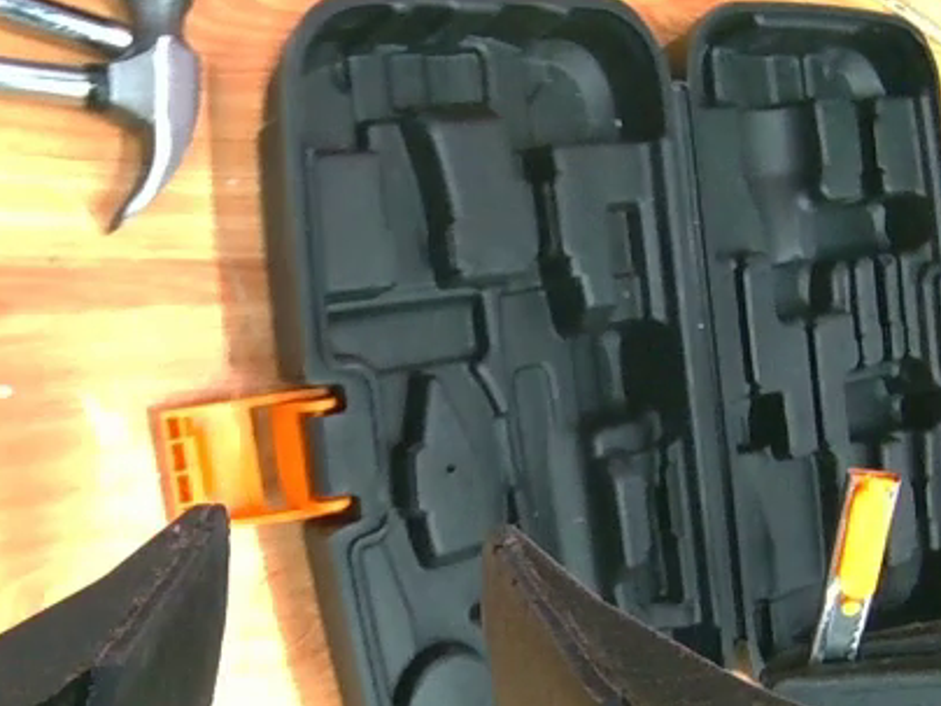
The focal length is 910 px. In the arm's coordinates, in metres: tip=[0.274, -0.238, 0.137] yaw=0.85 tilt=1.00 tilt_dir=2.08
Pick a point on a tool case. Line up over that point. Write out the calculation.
Tool case: at (613, 306)
Spot straight below the gripper: (157, 503)
Error right in the picture ≈ 0.142 m
Error up in the picture ≈ 0.066 m
Picture right, in the arm's axes = (cos(yaw), sin(yaw)) = (cos(0.85), sin(0.85)) = (0.660, 0.751)
Picture up, in the arm's axes = (-sin(yaw), cos(yaw)) = (-0.751, 0.660)
Move = error right × picture right + error up × picture up = 0.142 × (0.660, 0.751) + 0.066 × (-0.751, 0.660) = (0.044, 0.150) m
New position = tip + move = (0.274, -0.238) + (0.044, 0.150) = (0.318, -0.088) m
Length of the move = √(0.044² + 0.150²) = 0.156 m
Lined up before moving (within 0.02 m)? 0.156 ≥ 0.02, so no
